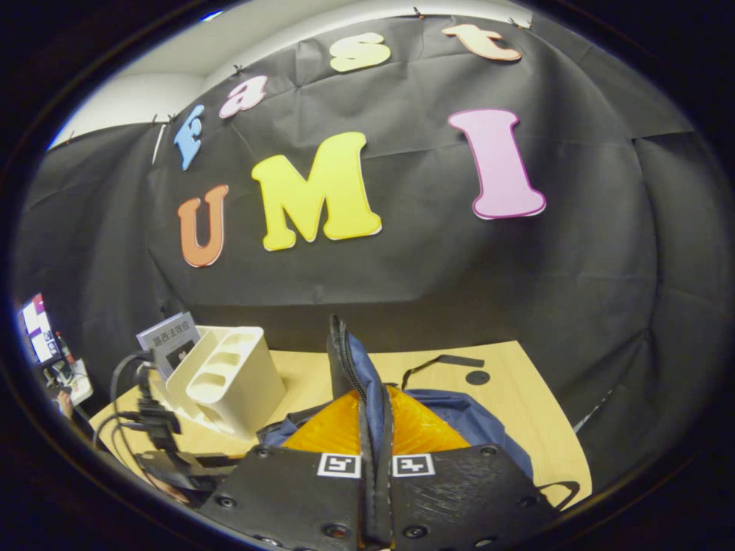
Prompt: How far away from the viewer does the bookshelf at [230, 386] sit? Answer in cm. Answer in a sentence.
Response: The distance from the camera to the bookshelf at [230, 386] is 32.1 cm.

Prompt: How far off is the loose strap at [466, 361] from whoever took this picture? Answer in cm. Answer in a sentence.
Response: The estimated depth of the loose strap at [466, 361] from the camera is 53.4 cm.

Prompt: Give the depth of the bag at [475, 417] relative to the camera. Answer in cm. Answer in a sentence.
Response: The bag at [475, 417] has a depth from the camera of 29.7 cm.

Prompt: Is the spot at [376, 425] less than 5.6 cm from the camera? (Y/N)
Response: N

